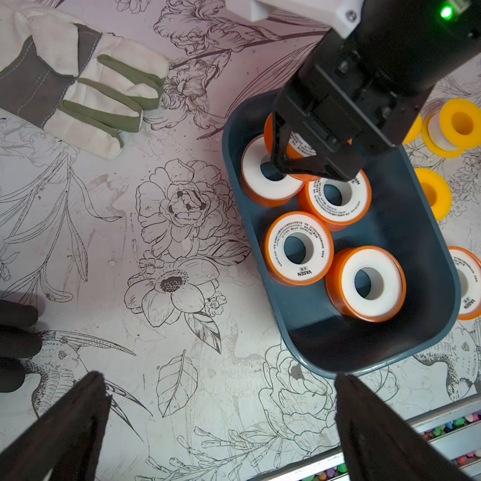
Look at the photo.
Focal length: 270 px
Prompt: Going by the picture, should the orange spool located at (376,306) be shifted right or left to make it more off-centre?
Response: right

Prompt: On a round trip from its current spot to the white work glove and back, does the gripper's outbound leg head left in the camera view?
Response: yes

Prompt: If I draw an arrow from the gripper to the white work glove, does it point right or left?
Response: left

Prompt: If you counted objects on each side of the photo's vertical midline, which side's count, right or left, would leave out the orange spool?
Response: left

